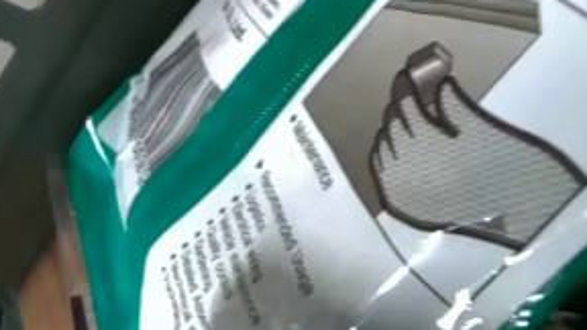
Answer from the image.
[request] Could you work out the distance between pixel (137, 326) and pixel (70, 300), in inches? Number only.
[reply] 2.1
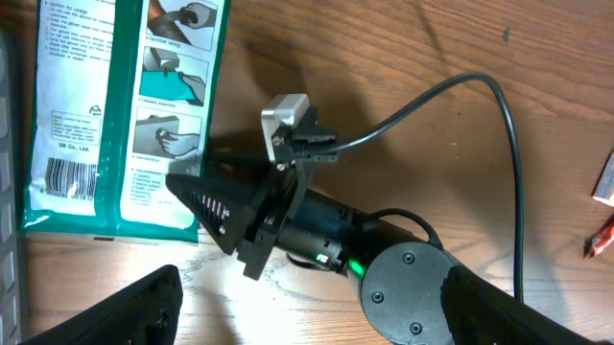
[request] Could you work out the distance between pixel (114, 122) and pixel (105, 242), in inches? Number only.
[reply] 4.5
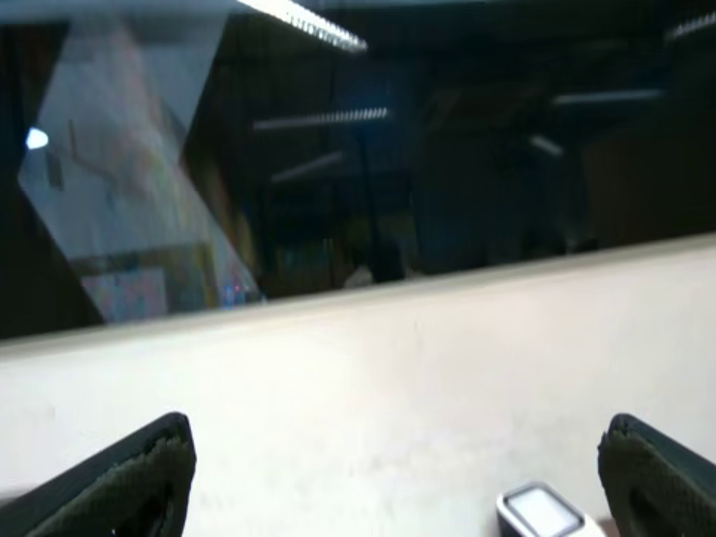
[request] Could you work out the distance between pixel (669, 202) and pixel (233, 337), in inches? Number only.
[reply] 27.7
